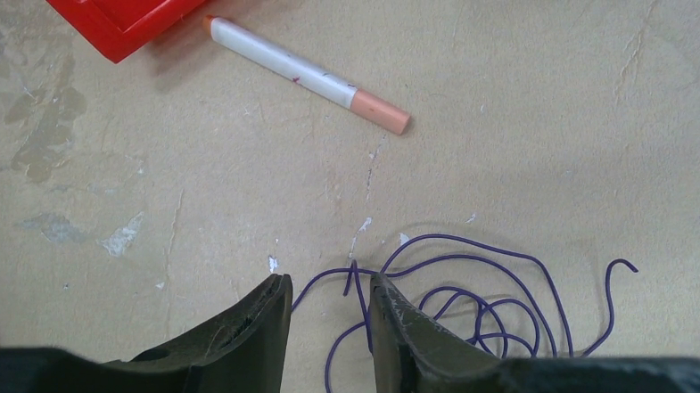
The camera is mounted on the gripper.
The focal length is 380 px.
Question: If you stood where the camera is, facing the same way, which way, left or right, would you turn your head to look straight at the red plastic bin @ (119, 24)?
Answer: left

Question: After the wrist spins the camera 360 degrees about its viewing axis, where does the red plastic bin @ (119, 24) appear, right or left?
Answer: left

